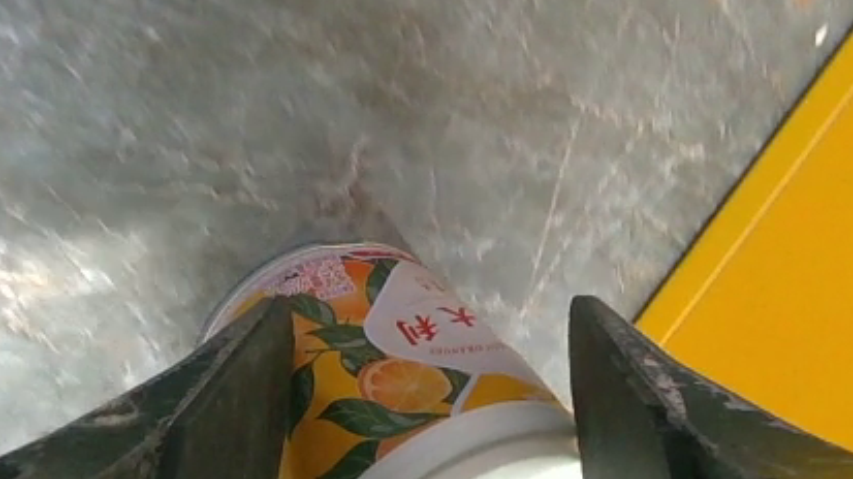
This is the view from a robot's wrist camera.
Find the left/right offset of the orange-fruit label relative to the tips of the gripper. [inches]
left 0.2
